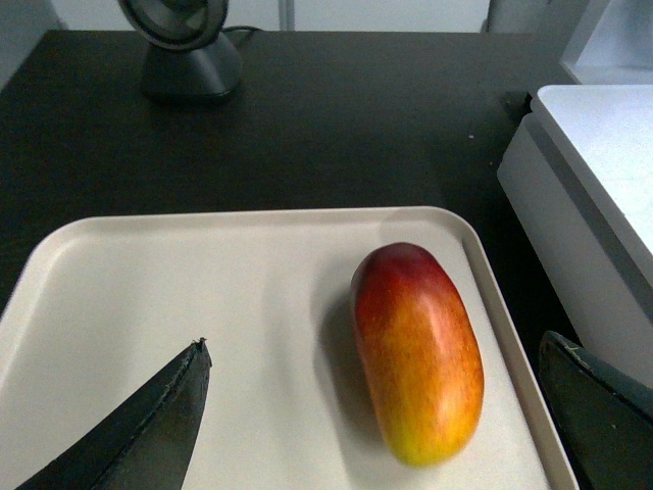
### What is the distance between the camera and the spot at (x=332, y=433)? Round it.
21cm.

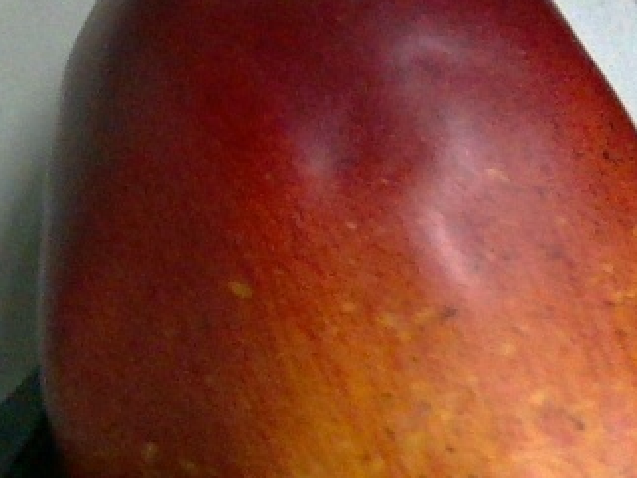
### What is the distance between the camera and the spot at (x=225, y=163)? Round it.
6cm.

